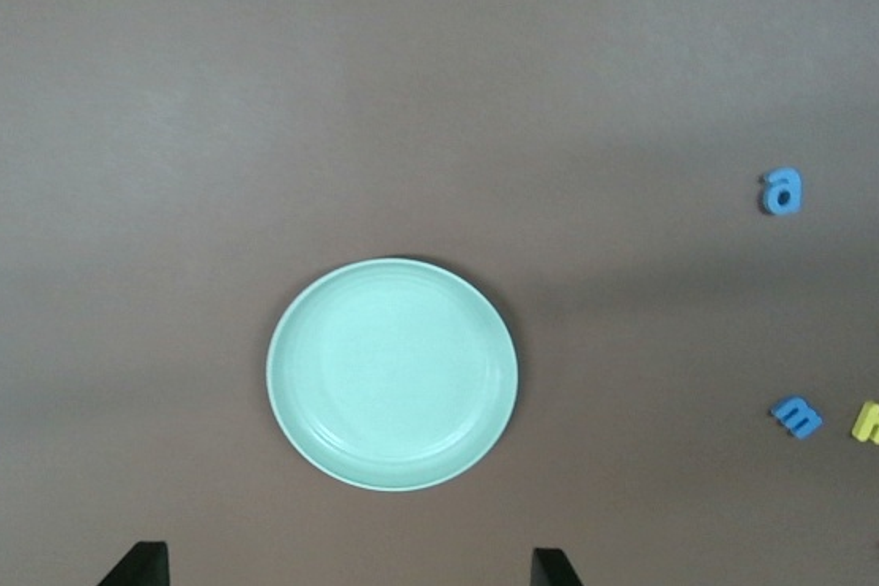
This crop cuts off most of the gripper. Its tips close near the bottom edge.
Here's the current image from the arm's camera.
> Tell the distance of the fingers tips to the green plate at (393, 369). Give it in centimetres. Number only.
34.9
